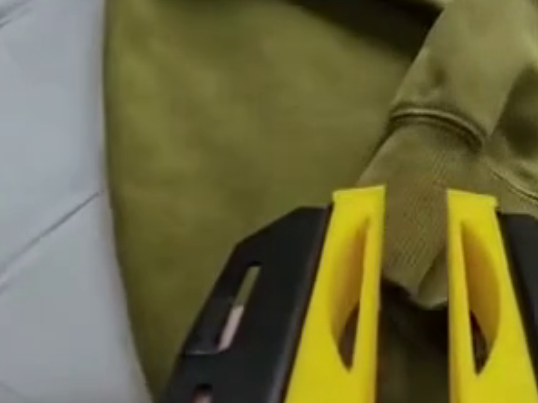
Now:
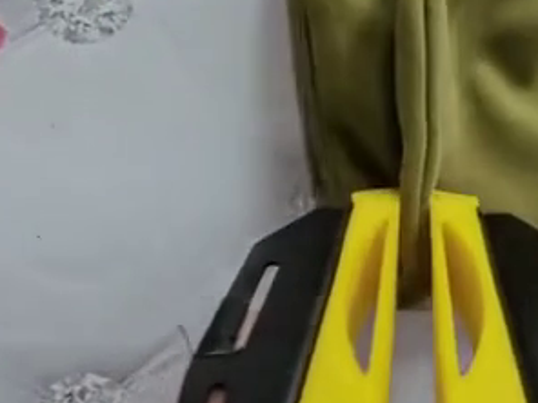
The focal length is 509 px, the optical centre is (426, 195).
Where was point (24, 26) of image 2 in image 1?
out of view
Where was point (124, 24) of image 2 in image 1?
out of view
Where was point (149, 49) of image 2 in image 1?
[2, 66]
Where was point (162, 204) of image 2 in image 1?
[0, 169]
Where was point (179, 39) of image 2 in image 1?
[23, 55]
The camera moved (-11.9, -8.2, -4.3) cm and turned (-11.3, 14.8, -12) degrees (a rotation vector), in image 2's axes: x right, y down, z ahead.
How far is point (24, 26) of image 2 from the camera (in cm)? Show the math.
Match in image 1: out of view, so can't triangulate
Depth by eye ≈ 12.6 cm
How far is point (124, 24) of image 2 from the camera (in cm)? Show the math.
Match in image 1: out of view, so can't triangulate
Depth by eye ≈ 14.7 cm
